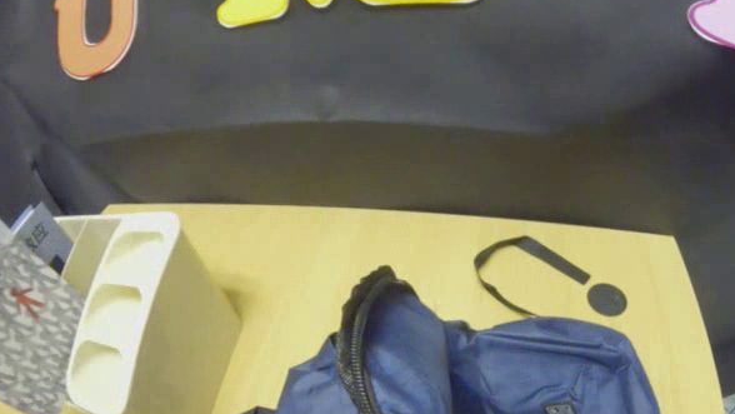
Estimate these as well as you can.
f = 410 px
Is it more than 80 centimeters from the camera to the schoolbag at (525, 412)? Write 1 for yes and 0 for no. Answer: 0
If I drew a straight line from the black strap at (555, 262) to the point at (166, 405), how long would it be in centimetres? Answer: 53 centimeters
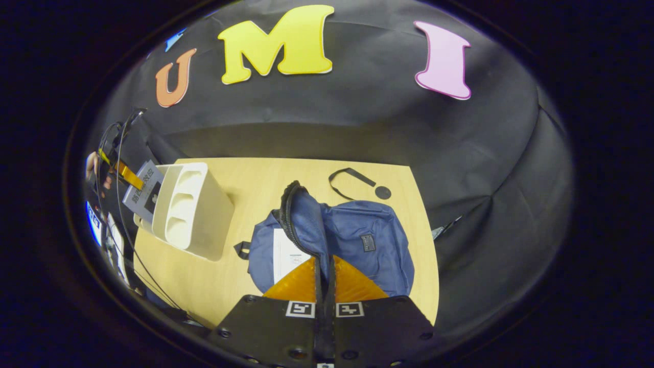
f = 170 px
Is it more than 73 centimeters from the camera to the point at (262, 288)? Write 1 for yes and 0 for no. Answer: 0
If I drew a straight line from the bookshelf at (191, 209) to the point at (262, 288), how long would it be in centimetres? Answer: 25 centimeters
